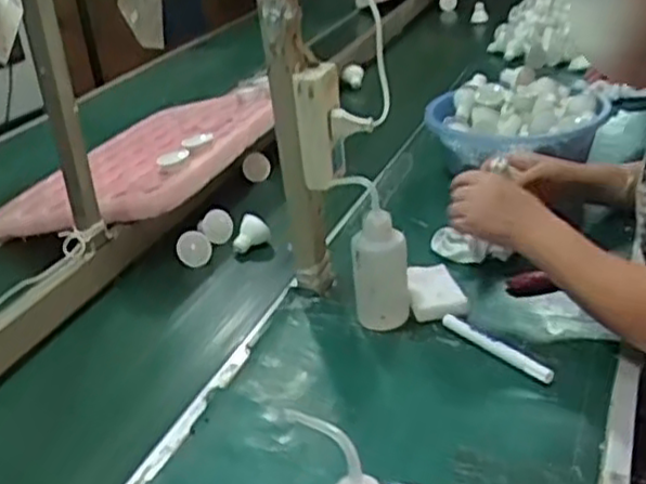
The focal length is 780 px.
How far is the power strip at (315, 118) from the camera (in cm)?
84.9
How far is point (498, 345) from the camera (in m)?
0.81
